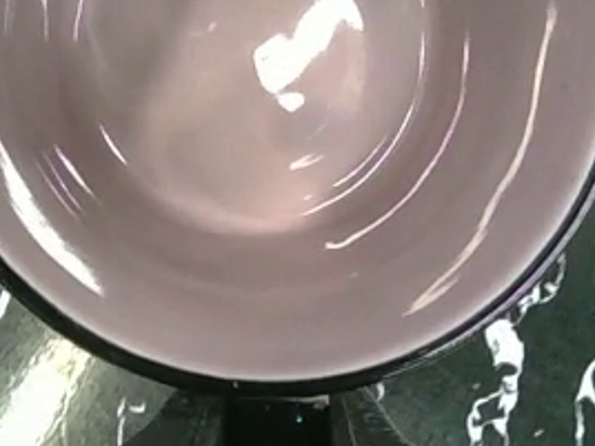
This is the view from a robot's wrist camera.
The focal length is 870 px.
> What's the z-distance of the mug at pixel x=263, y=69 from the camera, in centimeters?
About 14 cm
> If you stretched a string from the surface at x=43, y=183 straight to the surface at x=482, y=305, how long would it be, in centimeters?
About 6 cm
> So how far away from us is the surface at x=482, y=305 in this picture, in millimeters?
About 118 mm
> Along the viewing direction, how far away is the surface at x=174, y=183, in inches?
About 6 in
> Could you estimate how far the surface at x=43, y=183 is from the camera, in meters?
About 0.12 m
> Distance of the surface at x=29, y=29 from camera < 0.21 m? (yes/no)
Yes
